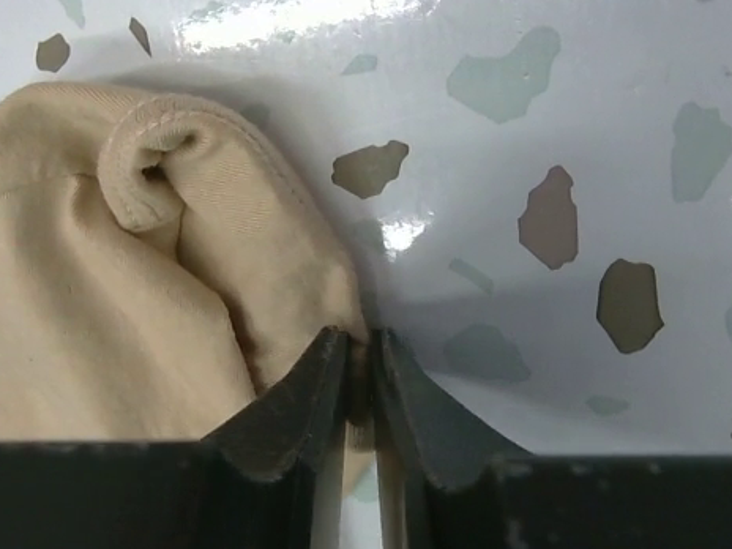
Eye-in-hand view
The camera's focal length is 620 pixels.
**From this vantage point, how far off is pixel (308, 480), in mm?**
That's 65 mm.

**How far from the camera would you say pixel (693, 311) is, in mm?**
Estimated at 118 mm.

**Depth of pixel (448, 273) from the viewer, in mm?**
137 mm.

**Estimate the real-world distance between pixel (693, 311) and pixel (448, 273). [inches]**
That's roughly 1.9 in.

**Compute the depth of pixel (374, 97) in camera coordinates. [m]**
Roughly 0.128 m from the viewpoint.

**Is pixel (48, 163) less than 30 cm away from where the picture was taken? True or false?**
true

